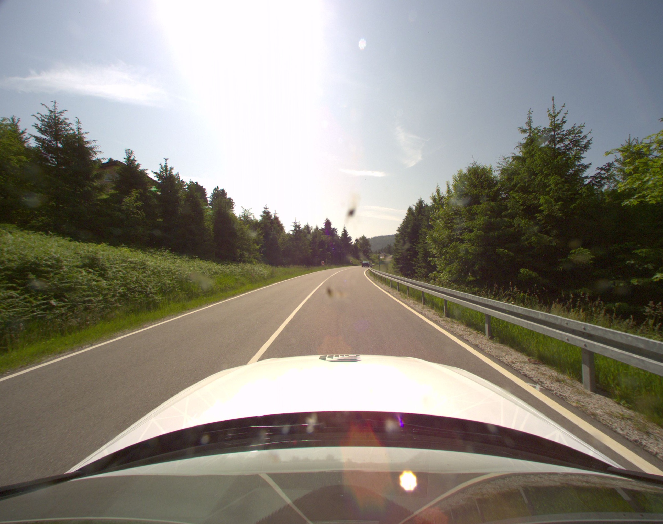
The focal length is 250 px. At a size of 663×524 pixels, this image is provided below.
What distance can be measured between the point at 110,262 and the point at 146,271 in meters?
1.36

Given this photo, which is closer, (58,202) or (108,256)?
(108,256)

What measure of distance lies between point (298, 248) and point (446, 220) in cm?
3238

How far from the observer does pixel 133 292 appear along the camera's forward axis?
9.54 metres

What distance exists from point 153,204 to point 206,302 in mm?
14914

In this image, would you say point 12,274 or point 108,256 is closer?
point 12,274

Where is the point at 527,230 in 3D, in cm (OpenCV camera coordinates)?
(874, -136, 1131)

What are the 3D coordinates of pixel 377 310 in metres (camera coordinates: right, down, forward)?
(1.28, 1.51, 7.66)

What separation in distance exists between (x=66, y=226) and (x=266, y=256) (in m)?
25.8

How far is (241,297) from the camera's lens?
11.4 m

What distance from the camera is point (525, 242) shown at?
536 inches

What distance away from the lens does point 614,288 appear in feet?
34.1

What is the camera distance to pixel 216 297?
11.8 metres

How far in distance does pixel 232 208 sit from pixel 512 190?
26.8 m

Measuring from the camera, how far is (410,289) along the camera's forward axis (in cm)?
1169

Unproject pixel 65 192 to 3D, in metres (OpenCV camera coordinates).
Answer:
(-16.53, -4.11, 15.16)

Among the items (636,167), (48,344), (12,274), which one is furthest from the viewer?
(12,274)

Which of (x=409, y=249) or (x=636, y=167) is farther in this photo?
(x=409, y=249)

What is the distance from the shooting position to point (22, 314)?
5.90m

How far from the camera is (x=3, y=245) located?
771cm

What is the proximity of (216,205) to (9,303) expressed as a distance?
64.2 ft

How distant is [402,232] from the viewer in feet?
132

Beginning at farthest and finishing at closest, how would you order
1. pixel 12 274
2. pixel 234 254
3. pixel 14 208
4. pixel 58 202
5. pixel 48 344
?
pixel 234 254 > pixel 58 202 > pixel 14 208 > pixel 12 274 > pixel 48 344
